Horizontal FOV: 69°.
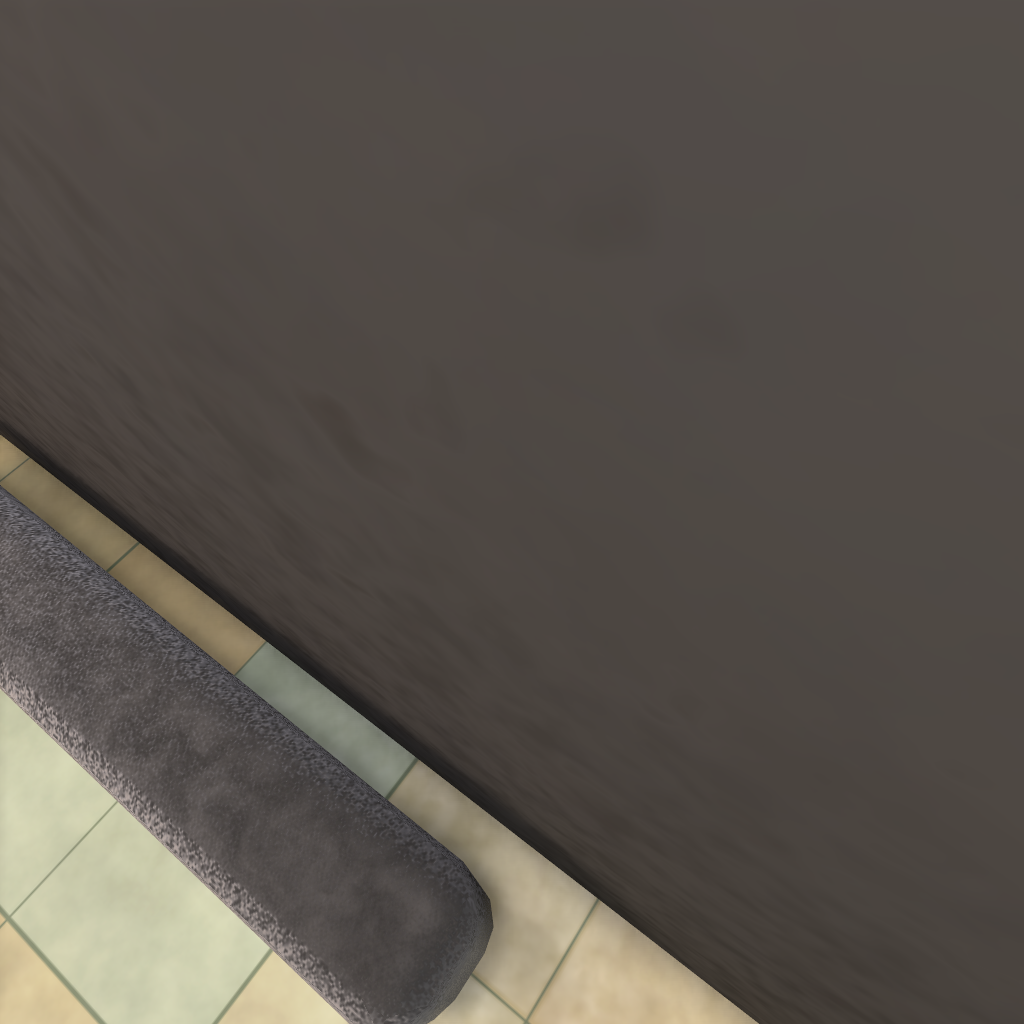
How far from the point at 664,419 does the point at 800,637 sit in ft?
0.271

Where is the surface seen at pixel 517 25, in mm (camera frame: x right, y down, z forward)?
(1, -84, 128)

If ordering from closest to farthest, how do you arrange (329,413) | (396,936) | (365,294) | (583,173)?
(583,173) < (365,294) < (329,413) < (396,936)

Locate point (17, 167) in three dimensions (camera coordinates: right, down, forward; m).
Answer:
(-0.216, -0.150, 0.325)

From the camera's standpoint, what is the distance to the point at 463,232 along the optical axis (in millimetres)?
176

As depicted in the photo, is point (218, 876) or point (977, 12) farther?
point (218, 876)

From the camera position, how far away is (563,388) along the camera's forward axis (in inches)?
7.77

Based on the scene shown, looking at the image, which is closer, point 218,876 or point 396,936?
point 396,936

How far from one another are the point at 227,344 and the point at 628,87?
24.9 cm

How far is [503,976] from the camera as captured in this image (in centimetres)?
96.8

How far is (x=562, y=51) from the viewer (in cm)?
12.6

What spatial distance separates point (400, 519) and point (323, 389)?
0.082m

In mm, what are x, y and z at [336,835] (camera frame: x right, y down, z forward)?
(-180, 332, 764)

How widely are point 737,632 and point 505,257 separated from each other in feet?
0.450

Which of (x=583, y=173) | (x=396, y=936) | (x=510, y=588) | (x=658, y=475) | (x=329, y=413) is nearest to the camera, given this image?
(x=583, y=173)

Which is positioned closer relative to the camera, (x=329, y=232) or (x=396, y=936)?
(x=329, y=232)

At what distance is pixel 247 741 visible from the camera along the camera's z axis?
2.685 feet

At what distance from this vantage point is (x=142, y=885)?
1033 millimetres

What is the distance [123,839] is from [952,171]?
1.253 m

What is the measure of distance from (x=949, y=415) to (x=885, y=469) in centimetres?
2.0

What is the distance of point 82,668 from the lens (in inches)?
33.95

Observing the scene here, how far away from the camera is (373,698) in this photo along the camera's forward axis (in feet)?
2.994

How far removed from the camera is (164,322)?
35.7cm
